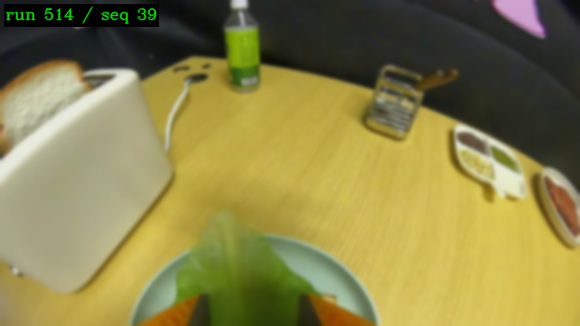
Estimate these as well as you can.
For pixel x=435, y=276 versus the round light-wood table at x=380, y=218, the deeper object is the round light-wood table at x=380, y=218.
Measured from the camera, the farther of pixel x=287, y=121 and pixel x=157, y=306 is pixel x=287, y=121.
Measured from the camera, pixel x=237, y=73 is nineteen inches away.
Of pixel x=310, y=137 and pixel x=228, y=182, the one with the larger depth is pixel x=310, y=137.
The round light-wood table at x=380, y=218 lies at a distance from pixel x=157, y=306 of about ten inches.
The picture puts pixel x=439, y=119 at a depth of twenty inches.
